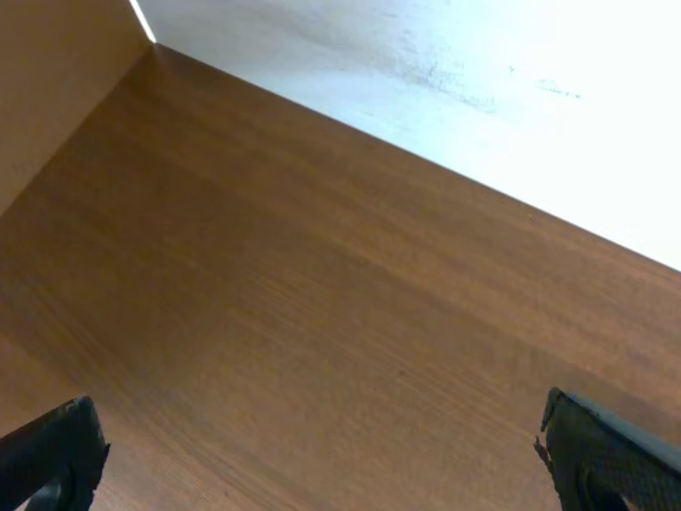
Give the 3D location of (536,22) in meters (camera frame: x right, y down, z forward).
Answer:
(0.146, -0.174, 0.344)

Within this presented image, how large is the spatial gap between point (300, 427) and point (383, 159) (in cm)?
32.5

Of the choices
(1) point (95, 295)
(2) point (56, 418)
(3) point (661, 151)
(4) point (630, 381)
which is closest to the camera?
(2) point (56, 418)

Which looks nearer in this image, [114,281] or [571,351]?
[571,351]

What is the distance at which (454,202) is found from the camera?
54.4cm

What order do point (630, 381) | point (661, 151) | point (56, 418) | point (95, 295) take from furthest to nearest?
point (95, 295), point (630, 381), point (661, 151), point (56, 418)

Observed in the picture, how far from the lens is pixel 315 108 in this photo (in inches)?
23.52

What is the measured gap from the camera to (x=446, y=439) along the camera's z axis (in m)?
0.449

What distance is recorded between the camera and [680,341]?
47.2 centimetres

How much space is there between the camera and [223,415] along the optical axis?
46.7cm

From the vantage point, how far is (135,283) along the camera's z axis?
0.526 m

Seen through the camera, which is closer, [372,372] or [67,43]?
[372,372]

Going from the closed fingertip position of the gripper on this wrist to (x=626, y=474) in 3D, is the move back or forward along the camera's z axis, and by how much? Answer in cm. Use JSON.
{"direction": "back", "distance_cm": 2.3}

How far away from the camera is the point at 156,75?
2.100 ft

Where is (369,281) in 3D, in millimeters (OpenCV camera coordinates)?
(32, 29, 513)

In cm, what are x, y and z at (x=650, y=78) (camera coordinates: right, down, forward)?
(22.4, -12.8, 33.5)

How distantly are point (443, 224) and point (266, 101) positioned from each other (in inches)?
11.33

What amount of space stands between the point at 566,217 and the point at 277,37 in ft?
1.263

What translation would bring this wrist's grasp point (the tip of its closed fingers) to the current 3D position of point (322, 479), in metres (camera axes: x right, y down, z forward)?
(-0.014, 0.181, 0.346)

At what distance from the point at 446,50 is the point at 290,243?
259 mm

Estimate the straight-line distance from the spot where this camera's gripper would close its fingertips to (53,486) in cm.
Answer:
5.1

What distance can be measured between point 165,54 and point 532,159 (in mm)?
520

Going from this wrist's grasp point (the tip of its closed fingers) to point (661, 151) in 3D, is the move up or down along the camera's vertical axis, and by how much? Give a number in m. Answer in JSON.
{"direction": "up", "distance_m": 0.120}

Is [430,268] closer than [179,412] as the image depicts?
No

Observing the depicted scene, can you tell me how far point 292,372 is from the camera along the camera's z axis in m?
0.480

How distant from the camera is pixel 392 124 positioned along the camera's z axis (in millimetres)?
545

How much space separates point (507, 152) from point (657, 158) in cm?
13.3
